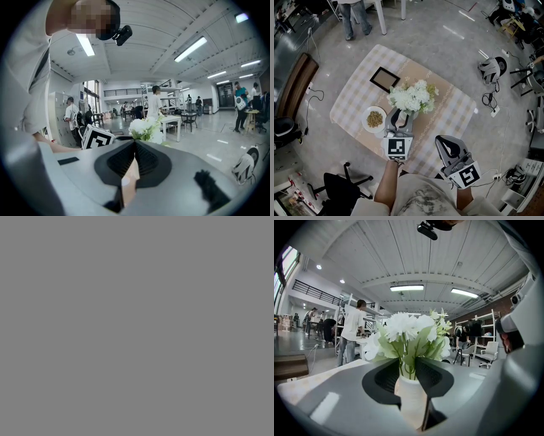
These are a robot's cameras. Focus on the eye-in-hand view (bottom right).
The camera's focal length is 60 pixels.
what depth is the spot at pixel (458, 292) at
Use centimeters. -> The depth is 180.2 cm.
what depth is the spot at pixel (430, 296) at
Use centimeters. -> The depth is 314.0 cm.
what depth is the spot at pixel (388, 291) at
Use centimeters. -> The depth is 289.8 cm.
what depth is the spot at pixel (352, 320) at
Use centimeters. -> The depth is 105.7 cm.
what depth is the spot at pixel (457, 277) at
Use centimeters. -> The depth is 150.4 cm.
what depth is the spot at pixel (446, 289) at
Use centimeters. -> The depth is 227.2 cm.
